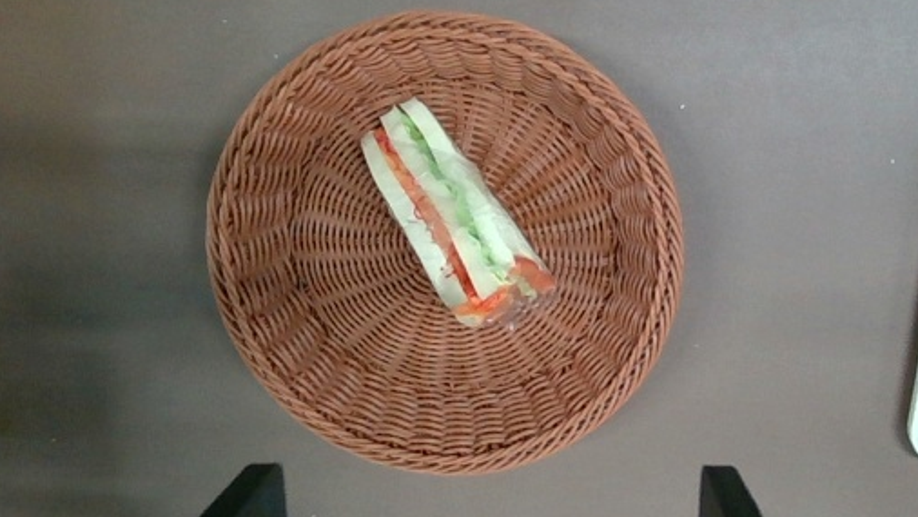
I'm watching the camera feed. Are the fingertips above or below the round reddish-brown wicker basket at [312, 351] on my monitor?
Below
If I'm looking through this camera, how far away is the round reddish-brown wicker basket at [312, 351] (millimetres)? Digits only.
477
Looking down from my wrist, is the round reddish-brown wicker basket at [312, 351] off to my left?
Yes
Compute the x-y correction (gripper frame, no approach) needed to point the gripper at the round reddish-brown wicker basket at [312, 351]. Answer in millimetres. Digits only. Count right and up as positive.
-148, -67
